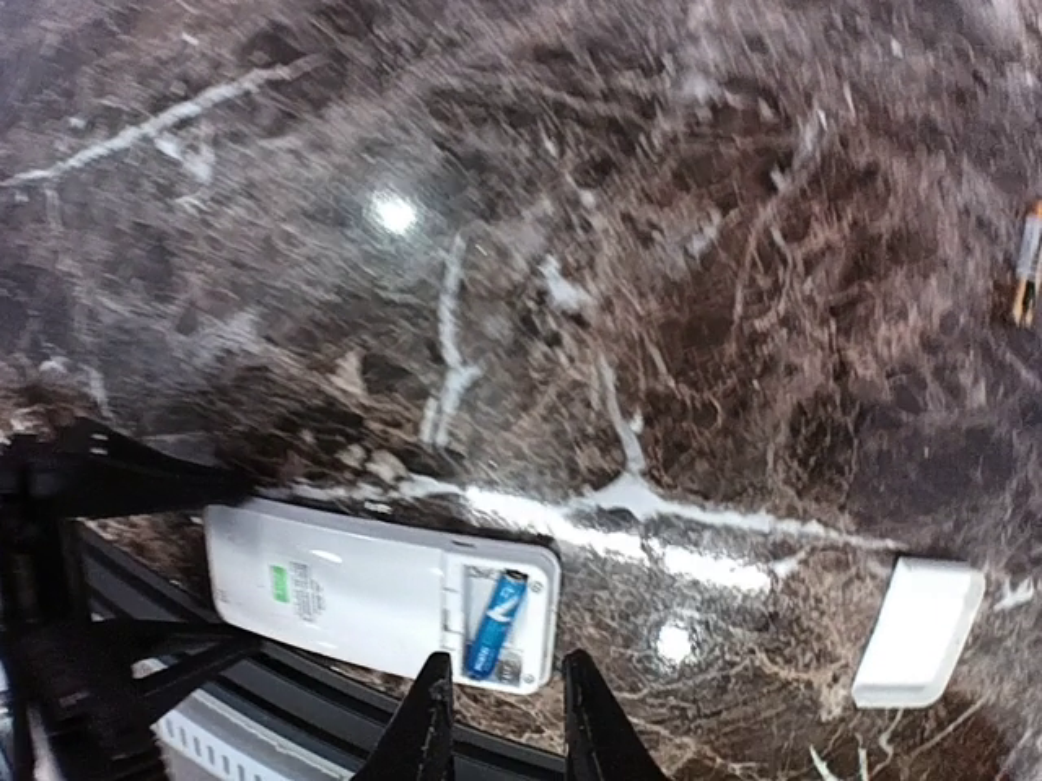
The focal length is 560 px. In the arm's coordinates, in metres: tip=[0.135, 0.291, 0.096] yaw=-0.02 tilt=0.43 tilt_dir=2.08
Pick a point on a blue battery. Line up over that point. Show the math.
Blue battery: at (508, 594)
Spot straight below the gripper: (569, 530)
Offset right in the image ~ -0.018 m
Offset up in the image ~ -0.018 m
Image right, in the arm's axes = (cos(yaw), sin(yaw)) = (cos(-0.02), sin(-0.02)) = (1.000, -0.020)
Image up, in the arm's axes = (-sin(yaw), cos(yaw)) = (0.020, 1.000)
Move = offset right * image right + offset up * image up = -0.018 * (1.000, -0.020) + (-0.018) * (0.020, 1.000) = (-0.018, -0.018) m
Target = tip + move = (0.135, 0.291) + (-0.018, -0.018) = (0.117, 0.273) m
Distance to move = sqrt((-0.018)**2 + (-0.018)**2) = 0.025 m
Lined up already (within 0.02 m)? 0.025 >= 0.02, so no
